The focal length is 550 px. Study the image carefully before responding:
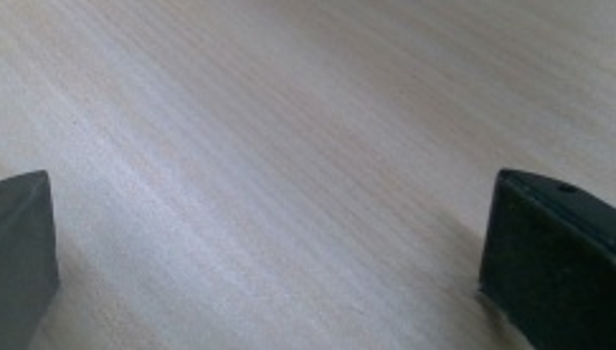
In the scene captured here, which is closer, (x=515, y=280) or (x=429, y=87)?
(x=515, y=280)

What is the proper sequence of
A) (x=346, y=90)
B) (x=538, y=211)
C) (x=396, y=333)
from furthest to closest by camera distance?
(x=346, y=90), (x=396, y=333), (x=538, y=211)

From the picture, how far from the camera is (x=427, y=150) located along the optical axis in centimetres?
12.1

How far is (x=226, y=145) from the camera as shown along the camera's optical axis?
0.116 meters

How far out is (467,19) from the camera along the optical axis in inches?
5.55

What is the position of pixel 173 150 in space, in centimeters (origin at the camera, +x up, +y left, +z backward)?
(0.5, 2.8, -11.4)

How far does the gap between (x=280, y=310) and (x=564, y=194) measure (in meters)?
0.049

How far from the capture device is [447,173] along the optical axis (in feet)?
0.391

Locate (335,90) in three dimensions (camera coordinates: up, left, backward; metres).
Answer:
(0.019, -0.006, -0.126)

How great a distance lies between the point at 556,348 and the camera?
0.264 ft

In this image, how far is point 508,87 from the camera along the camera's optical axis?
0.132 metres

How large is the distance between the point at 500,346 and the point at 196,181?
6.4 centimetres

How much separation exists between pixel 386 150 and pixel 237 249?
0.039 metres

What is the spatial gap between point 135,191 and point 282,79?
0.042 m

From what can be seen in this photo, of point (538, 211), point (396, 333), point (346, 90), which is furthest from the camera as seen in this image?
point (346, 90)

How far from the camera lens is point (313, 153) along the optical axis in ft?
0.386

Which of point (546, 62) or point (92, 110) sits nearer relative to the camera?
point (92, 110)

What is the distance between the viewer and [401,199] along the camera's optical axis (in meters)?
0.115

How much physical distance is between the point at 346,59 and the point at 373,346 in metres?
0.064

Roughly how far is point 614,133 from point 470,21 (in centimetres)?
4.0

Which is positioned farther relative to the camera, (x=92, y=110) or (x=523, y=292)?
(x=92, y=110)

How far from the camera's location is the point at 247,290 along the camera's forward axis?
10.2 cm

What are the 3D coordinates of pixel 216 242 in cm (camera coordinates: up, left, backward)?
(-1.3, 1.8, -10.5)
